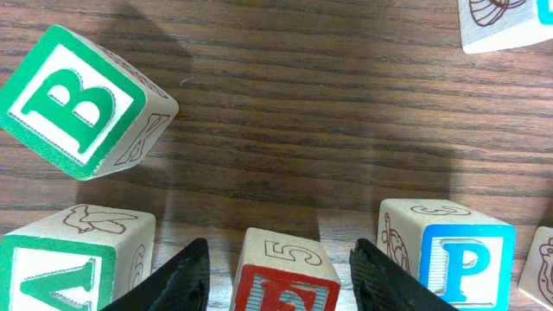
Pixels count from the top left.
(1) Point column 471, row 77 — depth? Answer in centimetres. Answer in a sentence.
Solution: Point column 471, row 77 is at a depth of 11.0 cm.
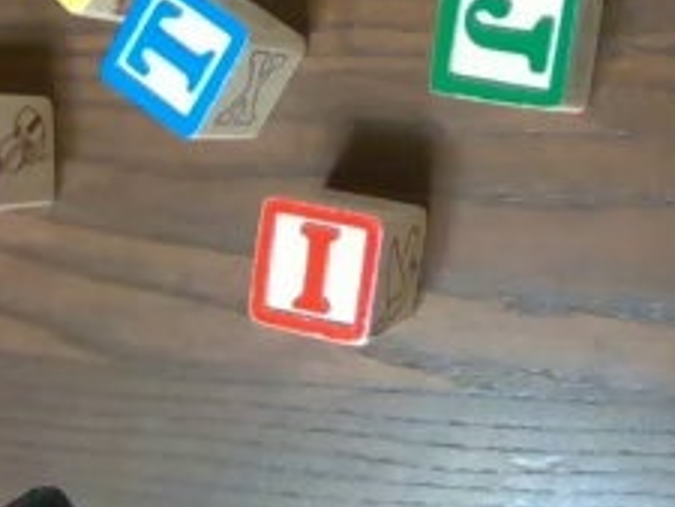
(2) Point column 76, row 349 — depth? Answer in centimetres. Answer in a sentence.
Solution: Point column 76, row 349 is at a depth of 29.4 cm.
